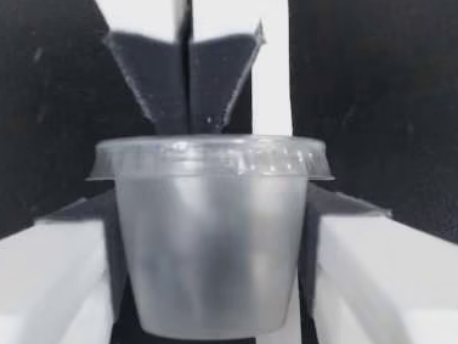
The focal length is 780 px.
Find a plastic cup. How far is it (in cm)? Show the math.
Pixel: (209, 206)
Edges: (210, 135), (210, 338)
Size in pixels = 338 - 135 = 203 px
Real size ≈ 2.9 cm
Distance from the camera = focal length * real size / size in pixels = 780 * 2.9 / 203 = 11.1 cm
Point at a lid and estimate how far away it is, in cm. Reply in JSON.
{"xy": [215, 154], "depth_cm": 10.3}
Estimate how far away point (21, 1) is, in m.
0.180
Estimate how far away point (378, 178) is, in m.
0.163
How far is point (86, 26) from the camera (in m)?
0.177
